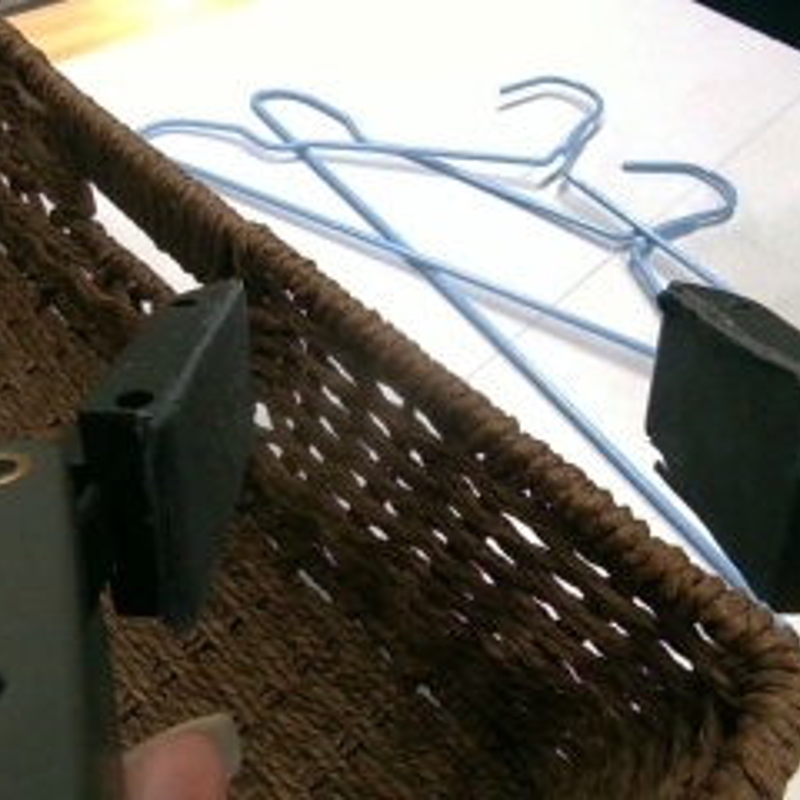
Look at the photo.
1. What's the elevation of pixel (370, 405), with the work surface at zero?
9.7 cm
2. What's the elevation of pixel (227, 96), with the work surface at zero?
0.0 cm
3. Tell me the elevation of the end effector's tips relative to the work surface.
15.0 cm
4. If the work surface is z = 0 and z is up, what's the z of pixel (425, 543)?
7.3 cm
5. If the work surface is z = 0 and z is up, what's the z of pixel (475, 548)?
8.6 cm
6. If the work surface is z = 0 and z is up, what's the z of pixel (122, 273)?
6.1 cm
